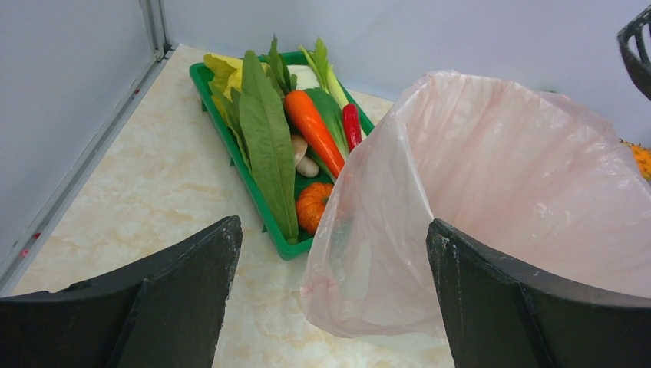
Is the black slotted scoop beyond where the jaws end up after a 33 cm advance along their pointing direction? (yes/no) -> no
The carrot seen at 302,110: nearer than 90 cm to the end effector's fingertips? (yes/no) -> yes
is the black slotted scoop on the gripper's right side
(yes/no) -> yes
